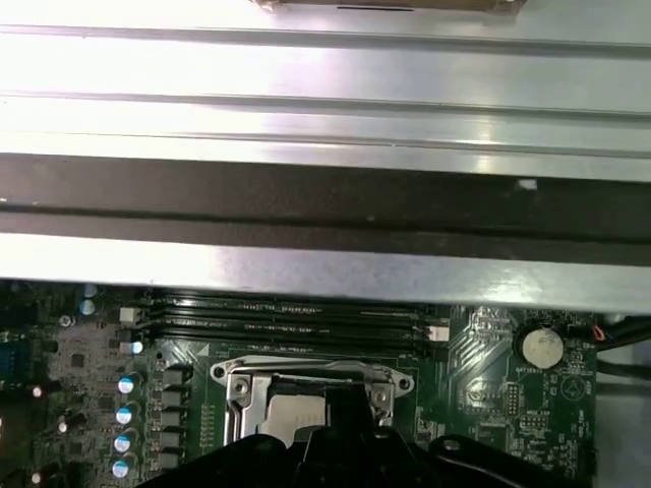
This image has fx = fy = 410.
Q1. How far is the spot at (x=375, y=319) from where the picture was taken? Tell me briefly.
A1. Estimated at 20.2 cm.

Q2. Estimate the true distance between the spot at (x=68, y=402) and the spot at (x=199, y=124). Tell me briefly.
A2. Estimated: 16.5 cm.

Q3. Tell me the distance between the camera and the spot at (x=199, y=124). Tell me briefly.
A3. 23.4 cm, roughly.

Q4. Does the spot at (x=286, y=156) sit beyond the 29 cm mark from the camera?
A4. No

